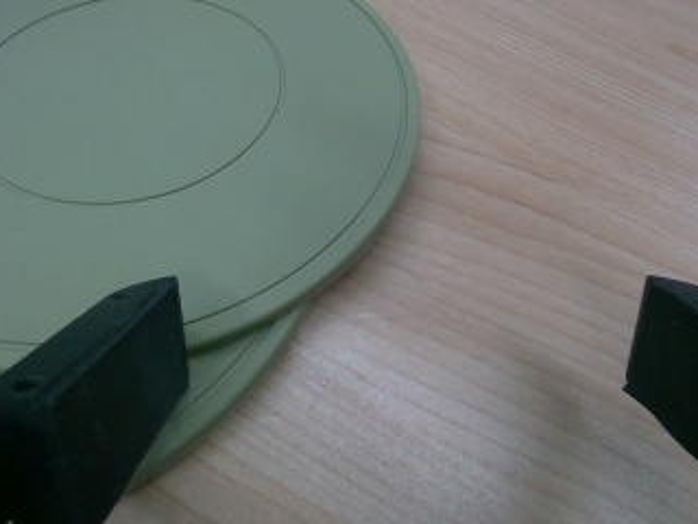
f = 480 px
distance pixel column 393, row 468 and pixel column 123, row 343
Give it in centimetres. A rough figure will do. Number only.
6
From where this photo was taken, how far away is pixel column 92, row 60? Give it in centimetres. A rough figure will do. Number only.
13
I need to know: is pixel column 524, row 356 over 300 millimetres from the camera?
no
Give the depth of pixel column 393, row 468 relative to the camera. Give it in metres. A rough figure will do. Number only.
0.10
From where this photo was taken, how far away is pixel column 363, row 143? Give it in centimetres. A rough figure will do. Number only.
13
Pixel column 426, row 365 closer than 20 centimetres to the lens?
yes
